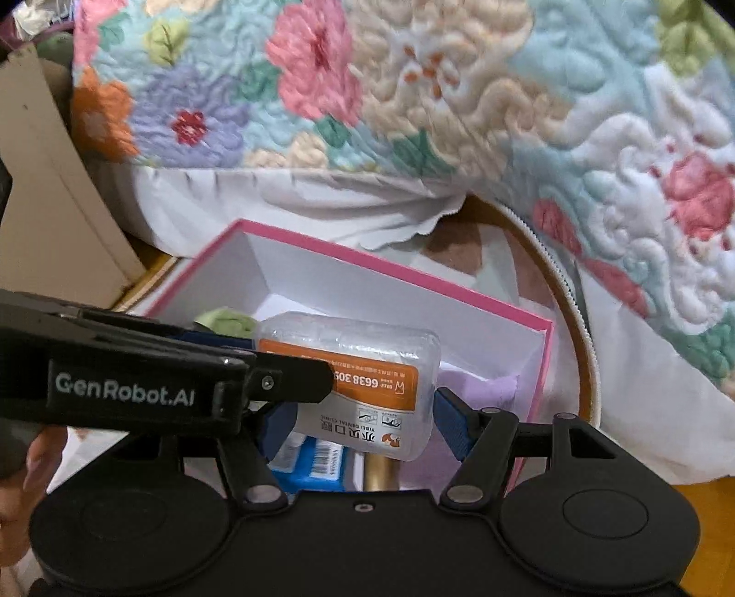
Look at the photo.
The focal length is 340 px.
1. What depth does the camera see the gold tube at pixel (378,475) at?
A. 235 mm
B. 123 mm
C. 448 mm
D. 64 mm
A
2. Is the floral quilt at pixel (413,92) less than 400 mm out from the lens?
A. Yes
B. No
A
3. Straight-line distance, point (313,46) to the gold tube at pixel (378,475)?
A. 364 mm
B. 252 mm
A
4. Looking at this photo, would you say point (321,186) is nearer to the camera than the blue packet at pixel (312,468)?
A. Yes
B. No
B
